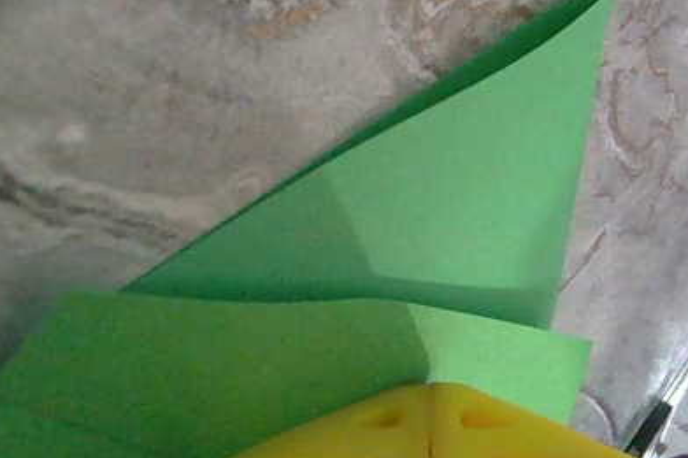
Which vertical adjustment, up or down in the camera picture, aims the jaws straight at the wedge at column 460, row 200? Up
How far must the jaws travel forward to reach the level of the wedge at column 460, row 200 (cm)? 0.7 cm
